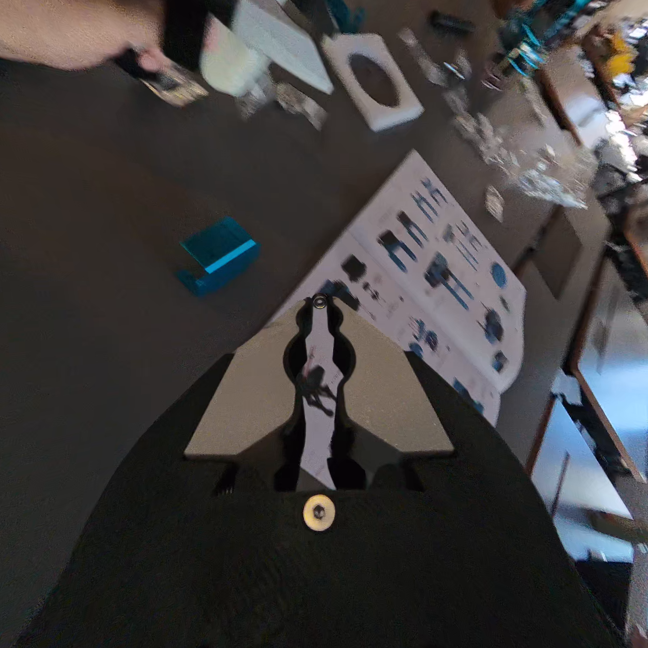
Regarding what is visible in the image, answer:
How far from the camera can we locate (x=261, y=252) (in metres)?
0.237

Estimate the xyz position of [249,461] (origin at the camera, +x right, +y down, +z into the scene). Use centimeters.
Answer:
(-1.7, 3.2, 6.4)

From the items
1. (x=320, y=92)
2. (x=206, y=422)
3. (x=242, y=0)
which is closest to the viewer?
(x=206, y=422)

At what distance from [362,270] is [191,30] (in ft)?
0.679

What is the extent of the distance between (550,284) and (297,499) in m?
0.622

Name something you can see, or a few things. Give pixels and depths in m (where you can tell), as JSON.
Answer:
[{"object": "teal perforated metal bracket", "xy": [219, 254], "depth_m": 0.184}, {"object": "small metal ring-shaped washer", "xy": [319, 300]}]

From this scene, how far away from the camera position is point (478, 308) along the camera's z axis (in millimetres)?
348

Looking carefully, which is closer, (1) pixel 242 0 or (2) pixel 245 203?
(1) pixel 242 0

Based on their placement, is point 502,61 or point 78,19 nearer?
point 78,19

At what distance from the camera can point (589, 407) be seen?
4.797 ft

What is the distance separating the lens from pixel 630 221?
210.8 cm

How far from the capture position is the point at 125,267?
18.7 centimetres

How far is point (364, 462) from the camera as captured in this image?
7.2 centimetres

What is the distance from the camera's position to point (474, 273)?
1.228 ft

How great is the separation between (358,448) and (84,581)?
56 mm

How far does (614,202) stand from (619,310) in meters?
3.426

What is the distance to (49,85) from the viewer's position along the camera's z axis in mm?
188

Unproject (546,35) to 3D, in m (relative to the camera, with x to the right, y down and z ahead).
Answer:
(0.425, -0.552, 0.520)
